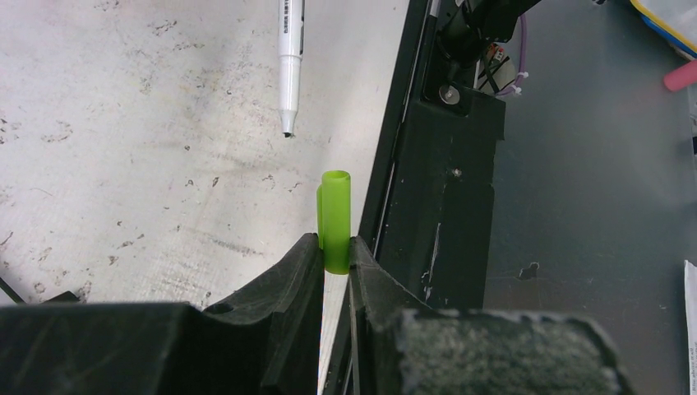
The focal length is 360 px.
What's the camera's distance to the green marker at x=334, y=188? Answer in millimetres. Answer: In camera coordinates, the green marker at x=334, y=188 has a depth of 132 mm.
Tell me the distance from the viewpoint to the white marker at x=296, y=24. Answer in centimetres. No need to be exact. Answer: The camera is separated from the white marker at x=296, y=24 by 13 cm.
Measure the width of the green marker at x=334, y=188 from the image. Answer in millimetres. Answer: Edge to edge, the green marker at x=334, y=188 spans 12 mm.
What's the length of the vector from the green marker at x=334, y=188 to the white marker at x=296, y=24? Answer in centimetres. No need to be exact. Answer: Going straight from the green marker at x=334, y=188 to the white marker at x=296, y=24 covers 6 cm.
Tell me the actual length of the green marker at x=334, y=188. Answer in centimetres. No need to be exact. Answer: The real-world length of the green marker at x=334, y=188 comes to approximately 4 cm.
